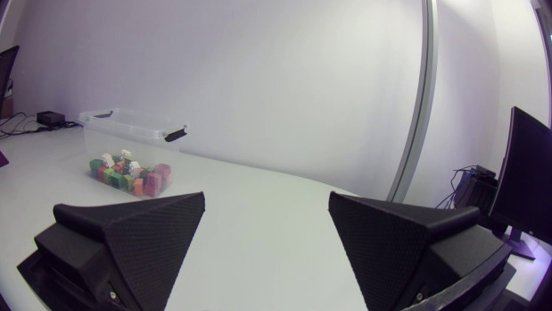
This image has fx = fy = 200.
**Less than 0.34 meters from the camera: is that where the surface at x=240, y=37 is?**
No

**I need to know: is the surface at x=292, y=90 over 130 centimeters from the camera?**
No

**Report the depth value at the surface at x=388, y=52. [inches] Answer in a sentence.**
The z-distance from the camera to the surface at x=388, y=52 is 29 inches.

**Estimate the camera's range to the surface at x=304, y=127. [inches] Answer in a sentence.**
The surface at x=304, y=127 appears at a camera distance of 32 inches.

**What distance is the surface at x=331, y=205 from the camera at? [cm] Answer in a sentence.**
From the lens, the surface at x=331, y=205 is about 10 centimeters away.

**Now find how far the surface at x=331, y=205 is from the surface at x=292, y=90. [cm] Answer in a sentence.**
The 3D distance between the surface at x=292, y=90 and the surface at x=331, y=205 comes to 71 centimeters.

